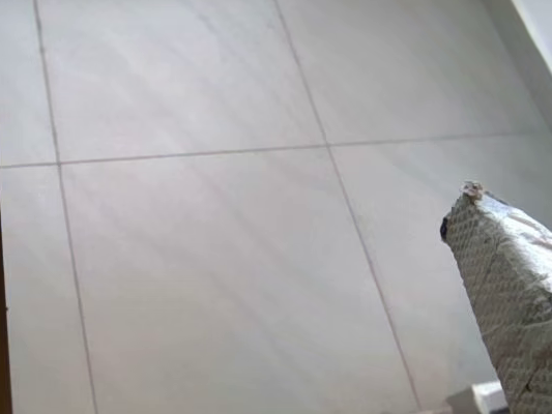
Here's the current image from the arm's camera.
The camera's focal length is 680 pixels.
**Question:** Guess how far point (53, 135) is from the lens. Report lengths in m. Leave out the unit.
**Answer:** 1.333

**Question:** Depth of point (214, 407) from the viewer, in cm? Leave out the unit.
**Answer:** 117.6

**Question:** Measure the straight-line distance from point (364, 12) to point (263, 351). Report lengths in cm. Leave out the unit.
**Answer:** 94.9

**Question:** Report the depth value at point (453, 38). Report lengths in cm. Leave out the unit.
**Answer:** 184.4

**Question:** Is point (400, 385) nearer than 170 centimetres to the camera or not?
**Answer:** Yep.

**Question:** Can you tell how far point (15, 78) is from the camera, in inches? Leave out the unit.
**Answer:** 53.7

